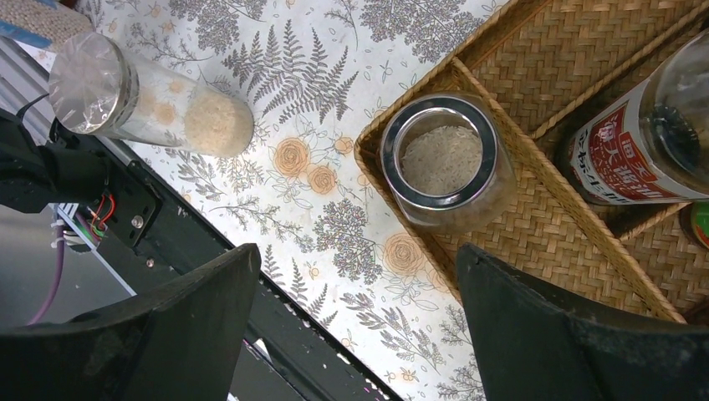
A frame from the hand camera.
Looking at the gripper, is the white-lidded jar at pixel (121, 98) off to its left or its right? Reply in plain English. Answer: My answer: left.
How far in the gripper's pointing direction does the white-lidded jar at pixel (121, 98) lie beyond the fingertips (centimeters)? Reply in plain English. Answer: Roughly 12.3 centimetres ahead of the tips.
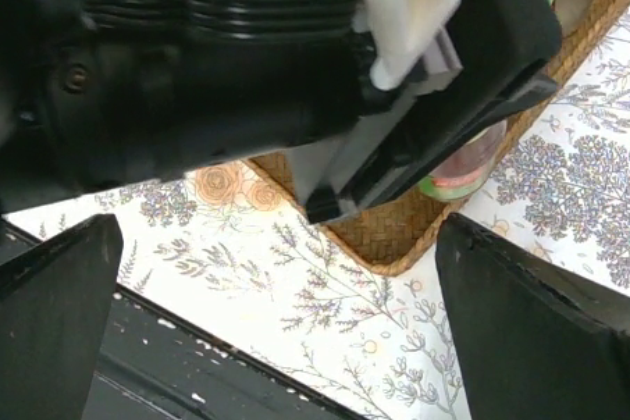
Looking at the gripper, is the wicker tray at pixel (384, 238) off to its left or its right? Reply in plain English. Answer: My answer: right.
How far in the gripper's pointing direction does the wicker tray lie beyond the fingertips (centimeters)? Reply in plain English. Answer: Roughly 15.5 centimetres ahead of the tips.
